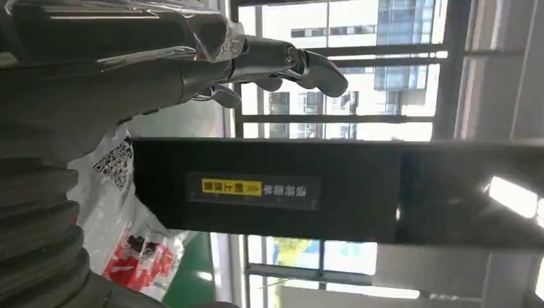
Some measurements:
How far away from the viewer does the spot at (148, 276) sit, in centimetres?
35.6 centimetres
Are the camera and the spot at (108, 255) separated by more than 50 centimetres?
no
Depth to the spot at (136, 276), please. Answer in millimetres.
333 millimetres
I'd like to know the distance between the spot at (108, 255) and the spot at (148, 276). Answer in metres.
0.066 metres
